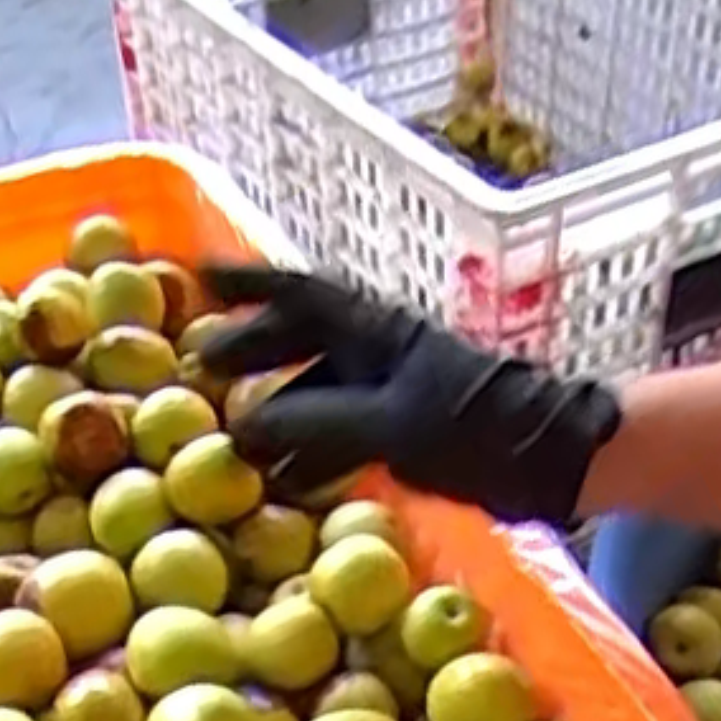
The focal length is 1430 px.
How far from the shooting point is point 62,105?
1.47 meters

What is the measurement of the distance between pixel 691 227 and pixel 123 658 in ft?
1.47

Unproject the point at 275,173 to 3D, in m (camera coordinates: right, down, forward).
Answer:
(-0.059, -0.129, 0.995)

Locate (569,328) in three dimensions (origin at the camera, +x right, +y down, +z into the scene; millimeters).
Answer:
(121, -18, 828)

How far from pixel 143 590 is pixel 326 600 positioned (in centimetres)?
7.8

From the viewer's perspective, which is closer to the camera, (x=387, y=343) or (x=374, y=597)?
(x=387, y=343)

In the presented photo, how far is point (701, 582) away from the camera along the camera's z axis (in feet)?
2.63

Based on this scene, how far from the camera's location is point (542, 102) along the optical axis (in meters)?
1.29

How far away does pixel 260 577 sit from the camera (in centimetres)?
62.6

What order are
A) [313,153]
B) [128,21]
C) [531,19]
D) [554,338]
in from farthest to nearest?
[531,19], [128,21], [313,153], [554,338]

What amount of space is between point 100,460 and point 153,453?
0.03 meters

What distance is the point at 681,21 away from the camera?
110.7cm

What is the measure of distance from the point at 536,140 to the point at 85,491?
2.462ft

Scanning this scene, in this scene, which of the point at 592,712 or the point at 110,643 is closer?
the point at 592,712

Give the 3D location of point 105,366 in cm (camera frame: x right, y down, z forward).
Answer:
(-12.5, 0.3, 70.0)

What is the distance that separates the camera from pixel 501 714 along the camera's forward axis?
0.53 meters

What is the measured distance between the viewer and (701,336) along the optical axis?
906 mm

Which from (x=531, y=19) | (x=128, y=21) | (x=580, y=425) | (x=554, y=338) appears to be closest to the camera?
(x=580, y=425)

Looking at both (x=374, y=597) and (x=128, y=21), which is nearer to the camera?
(x=374, y=597)

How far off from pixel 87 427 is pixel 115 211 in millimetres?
211

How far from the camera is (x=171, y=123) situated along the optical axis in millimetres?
1132

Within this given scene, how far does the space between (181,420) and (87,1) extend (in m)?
1.15

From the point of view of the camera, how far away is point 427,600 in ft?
1.84
